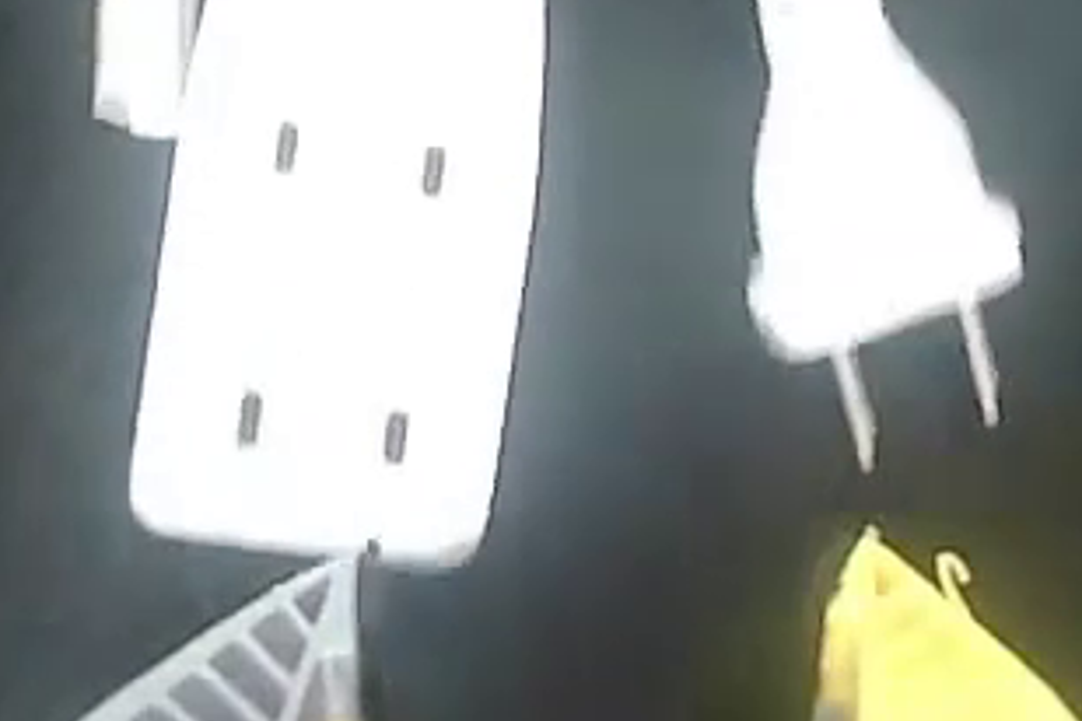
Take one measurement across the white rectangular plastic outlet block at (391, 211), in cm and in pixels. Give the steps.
Real size ≈ 2.8 cm
Endpoints: (174, 180), (531, 231)
Apparent size = √((531 - 174)² + (231 - 180)²) = 361 px
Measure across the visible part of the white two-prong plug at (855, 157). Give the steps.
Real size ≈ 1.8 cm
Endpoints: (758, 207), (955, 108)
Apparent size = √((955 - 758)² + (207 - 108)²) = 220 px
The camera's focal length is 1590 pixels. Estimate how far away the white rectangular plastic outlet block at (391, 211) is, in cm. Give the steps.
Depth = focal length × real size / apparent size = 1590 × 2.8 / 361 = 12.3 cm
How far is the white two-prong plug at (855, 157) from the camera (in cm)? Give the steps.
Depth = focal length × real size / apparent size = 1590 × 1.8 / 220 = 13.0 cm
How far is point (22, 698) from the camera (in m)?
0.144
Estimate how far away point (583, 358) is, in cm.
14.4
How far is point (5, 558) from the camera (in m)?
0.142
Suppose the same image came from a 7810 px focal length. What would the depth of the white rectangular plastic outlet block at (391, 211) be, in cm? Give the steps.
Depth = focal length × real size / apparent size = 7810 × 2.8 / 361 = 60.6 cm
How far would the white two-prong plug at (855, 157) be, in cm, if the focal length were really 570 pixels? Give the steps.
Depth = focal length × real size / apparent size = 570 × 1.8 / 220 = 4.7 cm
